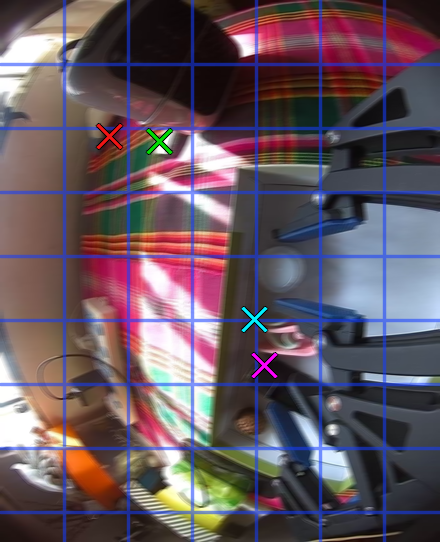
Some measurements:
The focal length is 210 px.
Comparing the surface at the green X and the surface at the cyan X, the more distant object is the surface at the green X.
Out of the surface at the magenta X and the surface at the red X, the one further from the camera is the surface at the red X.
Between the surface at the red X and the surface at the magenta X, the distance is 37.6 centimeters.
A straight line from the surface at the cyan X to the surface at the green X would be 20.4 centimeters long.
